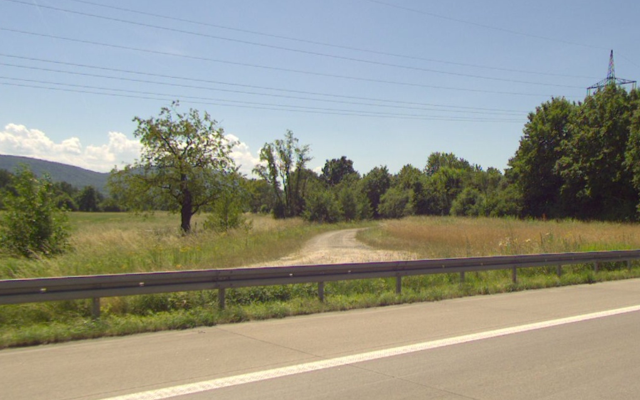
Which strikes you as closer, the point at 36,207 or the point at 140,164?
the point at 36,207

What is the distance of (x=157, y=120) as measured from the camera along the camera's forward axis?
139ft

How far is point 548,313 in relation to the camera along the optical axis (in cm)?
1000

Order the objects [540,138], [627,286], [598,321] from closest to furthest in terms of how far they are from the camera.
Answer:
[598,321]
[627,286]
[540,138]

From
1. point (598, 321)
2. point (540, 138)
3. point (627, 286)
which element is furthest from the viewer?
point (540, 138)

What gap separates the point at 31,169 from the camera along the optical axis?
1958 cm

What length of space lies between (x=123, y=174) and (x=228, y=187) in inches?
277

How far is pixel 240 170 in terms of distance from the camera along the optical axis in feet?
149

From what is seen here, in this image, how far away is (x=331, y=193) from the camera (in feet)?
256

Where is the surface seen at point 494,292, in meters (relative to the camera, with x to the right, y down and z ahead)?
(3.64, 1.87, 12.79)

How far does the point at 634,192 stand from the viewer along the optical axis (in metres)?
66.9

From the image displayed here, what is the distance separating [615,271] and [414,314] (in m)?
12.1

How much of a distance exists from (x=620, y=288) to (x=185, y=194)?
34017mm

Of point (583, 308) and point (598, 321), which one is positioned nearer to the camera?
point (598, 321)

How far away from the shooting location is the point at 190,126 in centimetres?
4298

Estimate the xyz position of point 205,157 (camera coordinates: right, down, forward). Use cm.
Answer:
(-822, -293, 4537)

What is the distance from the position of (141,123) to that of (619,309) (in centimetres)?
3741

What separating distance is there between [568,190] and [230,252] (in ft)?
189

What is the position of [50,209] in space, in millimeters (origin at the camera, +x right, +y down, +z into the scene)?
(-8180, 307, 19454)

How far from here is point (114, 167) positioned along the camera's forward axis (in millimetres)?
43103

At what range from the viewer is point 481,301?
37.6 ft

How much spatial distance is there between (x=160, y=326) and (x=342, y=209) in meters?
69.4

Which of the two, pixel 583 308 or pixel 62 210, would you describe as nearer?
pixel 583 308
